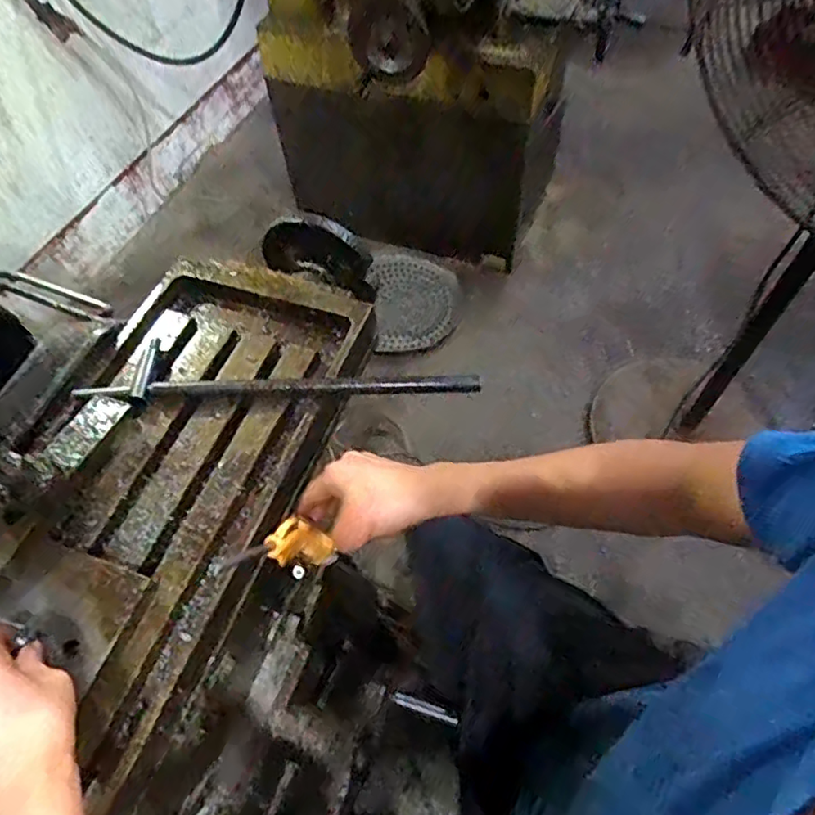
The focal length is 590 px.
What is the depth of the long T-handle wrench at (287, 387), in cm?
57.5
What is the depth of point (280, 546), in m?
0.491
